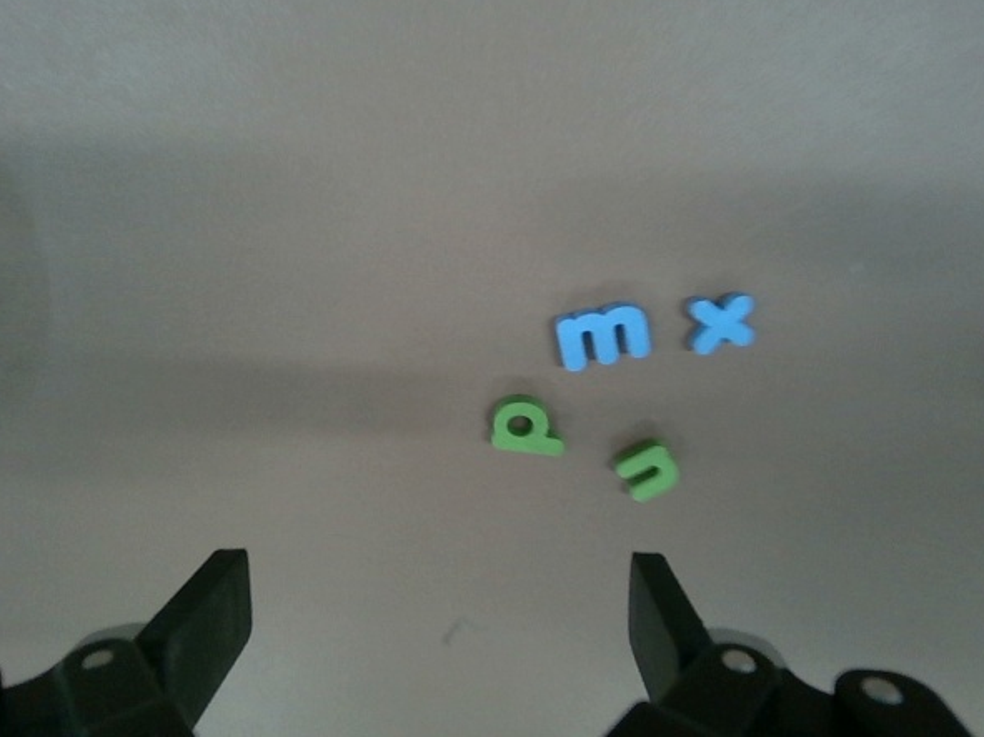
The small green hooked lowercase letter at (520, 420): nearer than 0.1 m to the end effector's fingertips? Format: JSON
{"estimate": false}

